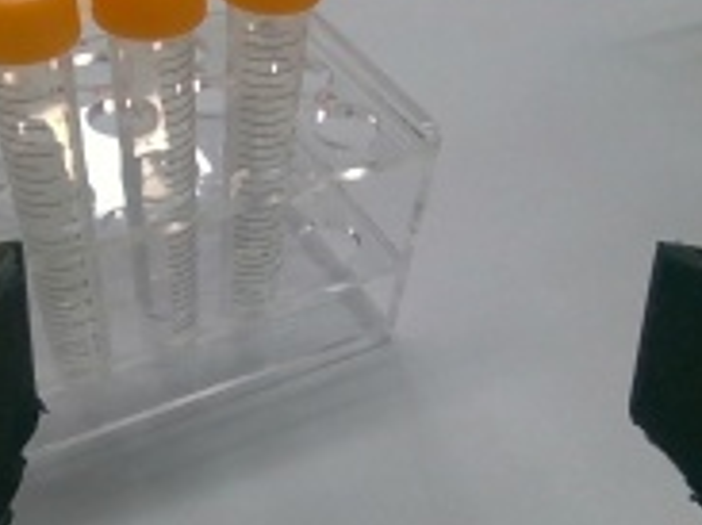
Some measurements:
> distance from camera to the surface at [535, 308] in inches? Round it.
approx. 10 inches
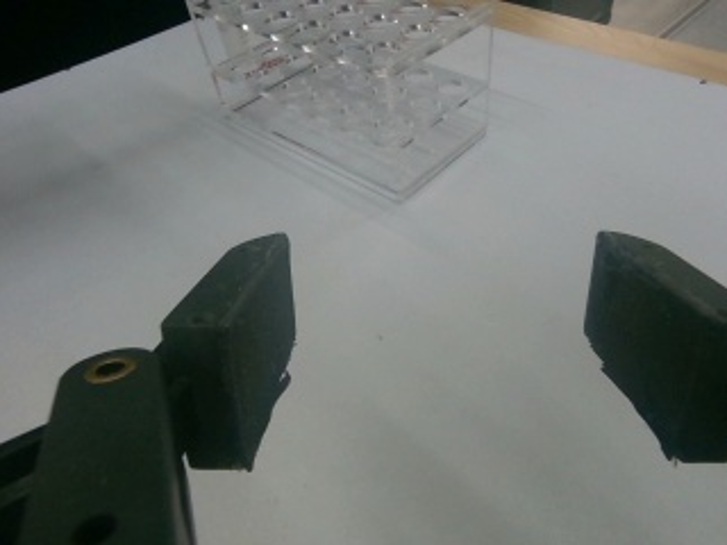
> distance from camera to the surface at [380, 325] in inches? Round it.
approx. 8 inches
